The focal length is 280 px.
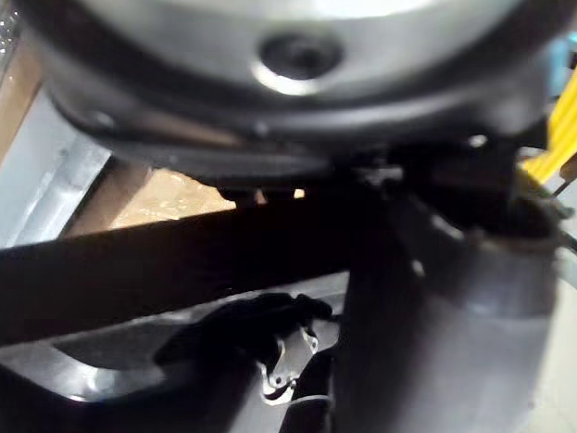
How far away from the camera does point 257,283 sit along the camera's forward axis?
73 mm

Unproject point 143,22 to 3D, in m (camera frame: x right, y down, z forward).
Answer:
(-0.022, -0.029, 0.044)

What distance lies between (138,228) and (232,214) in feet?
0.087

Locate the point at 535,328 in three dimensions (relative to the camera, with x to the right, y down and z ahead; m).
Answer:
(0.039, 0.018, 0.041)

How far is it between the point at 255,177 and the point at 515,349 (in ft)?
0.188

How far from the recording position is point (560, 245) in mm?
42

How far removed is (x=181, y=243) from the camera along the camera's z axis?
7.9 centimetres

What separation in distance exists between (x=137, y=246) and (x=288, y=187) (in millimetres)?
45

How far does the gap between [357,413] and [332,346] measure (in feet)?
0.156

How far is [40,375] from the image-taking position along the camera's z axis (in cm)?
7.3

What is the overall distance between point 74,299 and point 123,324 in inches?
0.57

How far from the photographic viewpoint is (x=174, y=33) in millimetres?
45

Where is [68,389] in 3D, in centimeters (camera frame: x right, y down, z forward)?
(-6.1, 4.8, 7.7)

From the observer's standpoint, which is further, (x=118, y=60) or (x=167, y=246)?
(x=167, y=246)

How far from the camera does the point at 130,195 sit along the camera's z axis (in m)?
0.267

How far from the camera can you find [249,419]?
0.281ft

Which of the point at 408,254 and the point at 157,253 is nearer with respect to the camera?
the point at 408,254

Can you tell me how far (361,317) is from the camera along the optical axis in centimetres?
6.0

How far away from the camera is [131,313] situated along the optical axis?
0.069 m

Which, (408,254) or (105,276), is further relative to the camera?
(105,276)
